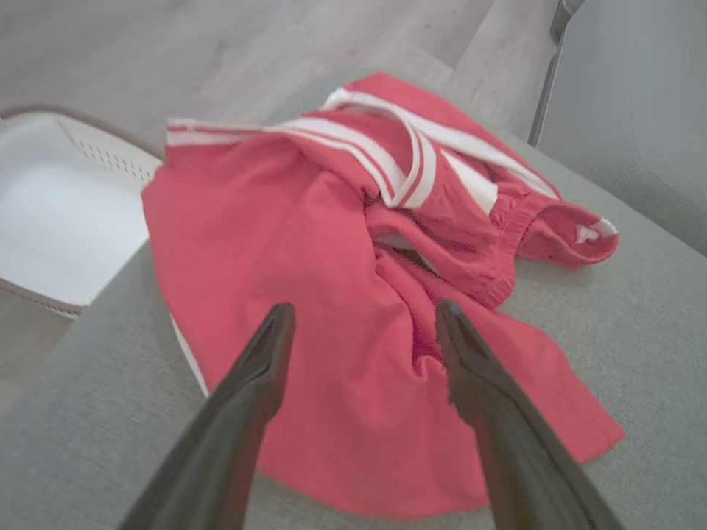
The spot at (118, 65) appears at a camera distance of 31in.
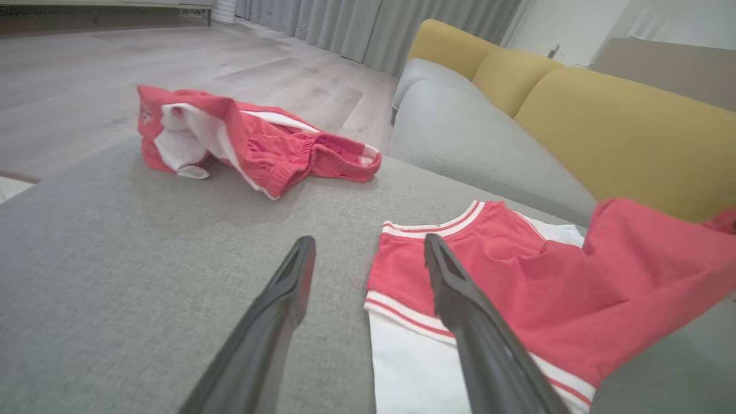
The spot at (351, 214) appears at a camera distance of 11in.
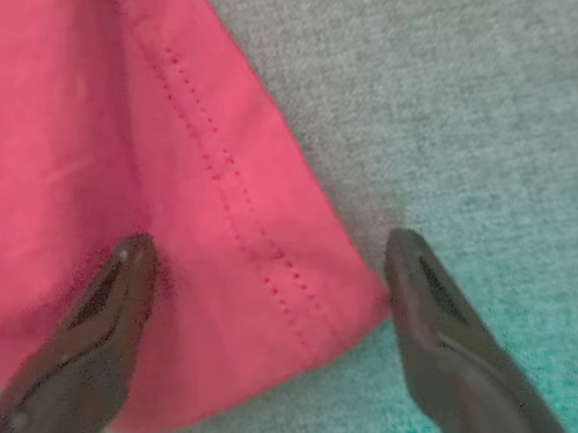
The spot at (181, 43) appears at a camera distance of 4in.
